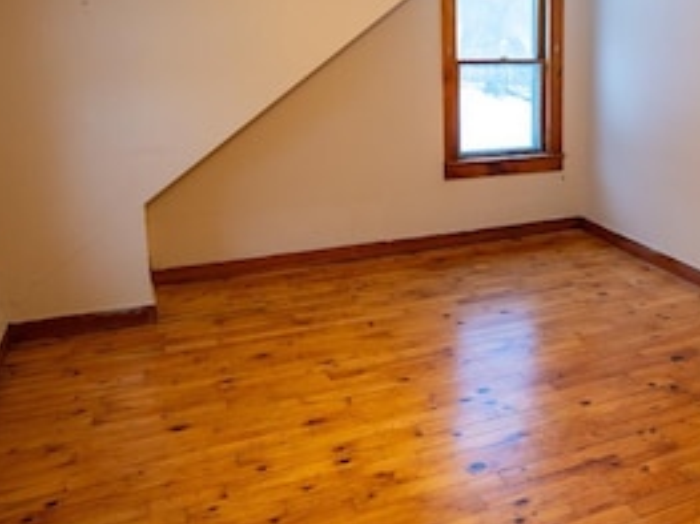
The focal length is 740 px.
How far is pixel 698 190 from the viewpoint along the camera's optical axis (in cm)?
410

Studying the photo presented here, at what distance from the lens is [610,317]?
3881 mm

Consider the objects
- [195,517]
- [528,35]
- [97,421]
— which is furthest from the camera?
[528,35]

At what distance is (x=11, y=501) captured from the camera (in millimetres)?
2923

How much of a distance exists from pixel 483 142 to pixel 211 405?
9.06ft

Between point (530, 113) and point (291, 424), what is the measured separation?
3096 millimetres

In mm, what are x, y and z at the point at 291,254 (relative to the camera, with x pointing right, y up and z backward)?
(-327, 76, -5026)

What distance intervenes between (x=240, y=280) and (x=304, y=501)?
2.35 meters

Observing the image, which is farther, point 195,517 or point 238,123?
point 238,123

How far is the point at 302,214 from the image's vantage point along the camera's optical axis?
4974 mm

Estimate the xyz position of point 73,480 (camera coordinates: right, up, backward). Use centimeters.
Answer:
(-90, -73, -301)

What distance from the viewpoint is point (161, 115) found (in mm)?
4098

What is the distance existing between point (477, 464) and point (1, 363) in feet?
7.73

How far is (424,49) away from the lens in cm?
483

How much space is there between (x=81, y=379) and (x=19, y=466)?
69 centimetres

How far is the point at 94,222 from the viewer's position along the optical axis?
13.7ft

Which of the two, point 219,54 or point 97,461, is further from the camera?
point 219,54

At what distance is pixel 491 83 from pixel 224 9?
1977mm

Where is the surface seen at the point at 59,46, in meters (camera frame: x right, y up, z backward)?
(-1.36, 1.07, -3.91)

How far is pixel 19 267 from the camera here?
165 inches

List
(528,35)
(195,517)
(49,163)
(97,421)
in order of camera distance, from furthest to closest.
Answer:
1. (528,35)
2. (49,163)
3. (97,421)
4. (195,517)

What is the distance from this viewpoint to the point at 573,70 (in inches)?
201

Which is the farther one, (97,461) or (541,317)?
(541,317)
